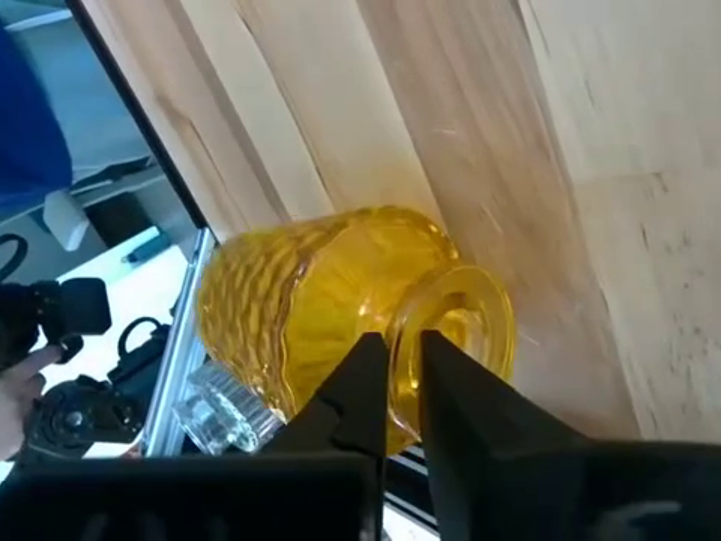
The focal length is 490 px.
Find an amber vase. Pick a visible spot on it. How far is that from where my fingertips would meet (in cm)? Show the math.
Where the fingertips would meet: pixel (402, 354), depth ≈ 10.9 cm
Amber vase: pixel (314, 317), depth ≈ 12.0 cm
Ahead = object depth - fingertip depth = 12.0 - 10.9 = 1.1 cm
Right of the fingertips ≈ -2.0 cm
Down from the fingertips ≈ -0.7 cm
Total distance = √(ahead² + right² + down²) = √(1.1² + (-2.0)² + (-0.7)²) = 2.4 cm
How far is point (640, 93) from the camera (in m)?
0.10
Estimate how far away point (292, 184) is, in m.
0.21
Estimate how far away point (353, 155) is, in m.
0.17
